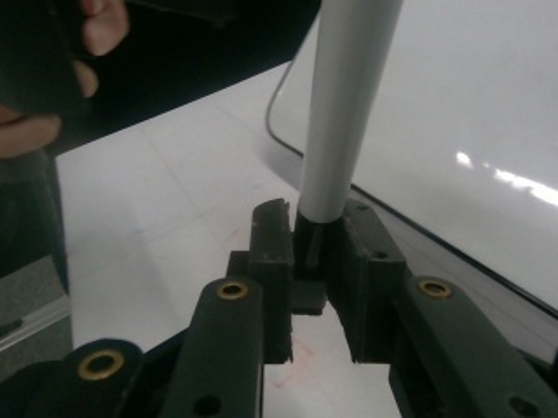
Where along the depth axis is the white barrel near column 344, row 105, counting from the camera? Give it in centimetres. 6.6
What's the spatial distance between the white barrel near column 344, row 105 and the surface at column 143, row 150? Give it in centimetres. 39.0
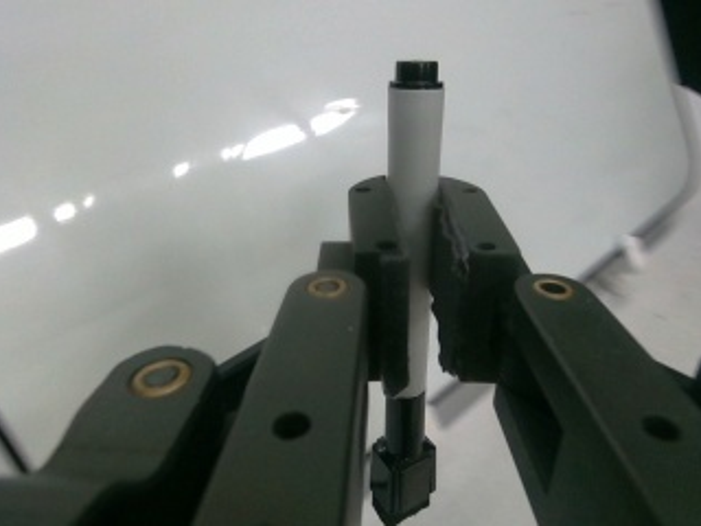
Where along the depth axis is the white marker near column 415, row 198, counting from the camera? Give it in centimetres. 9.9
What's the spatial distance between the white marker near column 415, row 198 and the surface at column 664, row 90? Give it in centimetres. 29.8
